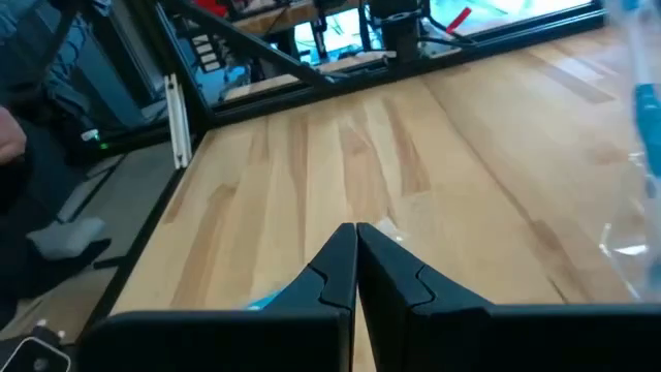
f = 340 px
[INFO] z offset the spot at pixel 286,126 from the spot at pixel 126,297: 8 in
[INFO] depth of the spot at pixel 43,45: 22 in
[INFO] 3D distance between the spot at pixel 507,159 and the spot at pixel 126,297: 15 in
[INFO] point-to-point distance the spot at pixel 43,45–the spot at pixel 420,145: 25 in
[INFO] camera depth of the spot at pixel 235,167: 18 in
